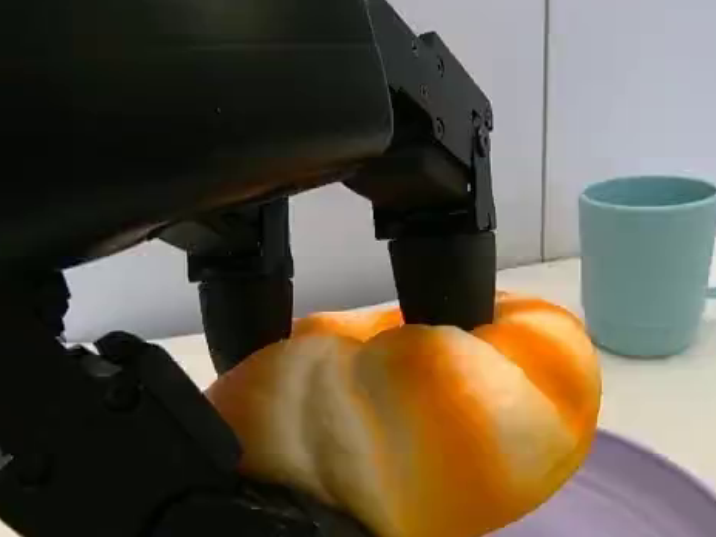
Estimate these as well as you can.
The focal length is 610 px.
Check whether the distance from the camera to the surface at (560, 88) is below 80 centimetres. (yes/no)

yes

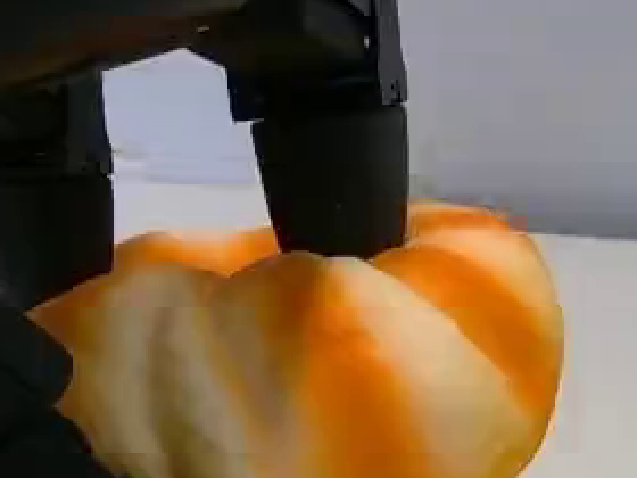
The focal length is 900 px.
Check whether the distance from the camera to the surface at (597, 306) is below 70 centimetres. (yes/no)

yes

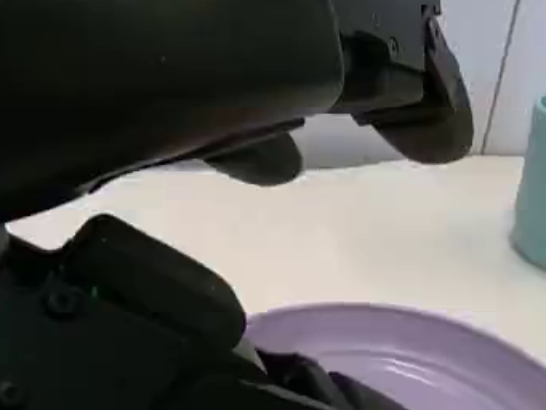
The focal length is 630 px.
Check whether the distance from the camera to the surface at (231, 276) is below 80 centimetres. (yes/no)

yes

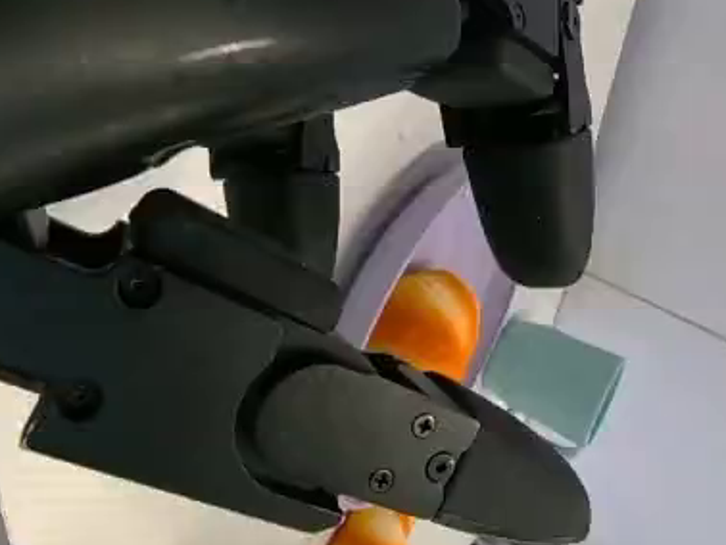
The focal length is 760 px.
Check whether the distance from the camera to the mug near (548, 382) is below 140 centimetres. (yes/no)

yes

